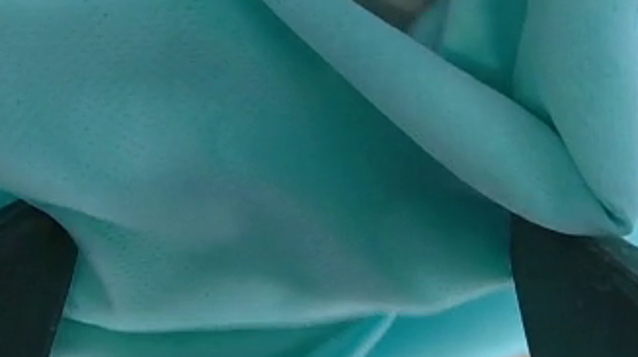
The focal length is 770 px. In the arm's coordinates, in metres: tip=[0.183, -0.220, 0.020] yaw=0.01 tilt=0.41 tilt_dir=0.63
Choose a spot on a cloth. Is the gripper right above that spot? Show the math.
Cloth: at (285, 178)
Going straight down, the gripper lands at: (288, 201)
Gap right in the picture ≈ -0.001 m
Gap up in the picture ≈ 0.006 m
Picture right, in the arm's axes = (cos(yaw), sin(yaw)) = (cos(0.01), sin(0.01)) = (1.000, 0.010)
Picture up, in the arm's axes = (-sin(yaw), cos(yaw)) = (-0.010, 1.000)
Move = gap right * picture right + gap up * picture up = -0.001 * (1.000, 0.010) + 0.006 * (-0.010, 1.000) = (-0.001, 0.006) m
Target = tip + move = (0.183, -0.220) + (-0.001, 0.006) = (0.182, -0.214) m
Distance to move = sqrt((-0.001)^2 + 0.006^2) = 0.006 m
Lined up (within 0.02 m)? 0.006 < 0.02, so yes
